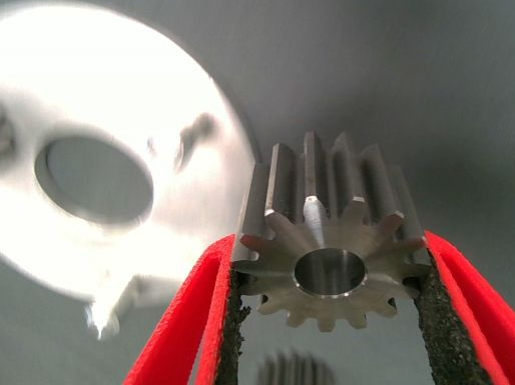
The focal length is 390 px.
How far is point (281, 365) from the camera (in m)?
0.214
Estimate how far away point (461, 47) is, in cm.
13.4
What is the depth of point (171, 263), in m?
0.180
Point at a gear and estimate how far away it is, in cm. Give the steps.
Position in the image: (341, 270)
Opposite edges: (292, 151), (355, 327)
Size in pixels = sqrt((355 - 292)^2 + (327 - 151)^2) = 187 px
Physical size ≈ 4.4 cm
Depth = focal length * physical size / size in pixels = 390 * 4.4 / 187 = 9.2 cm
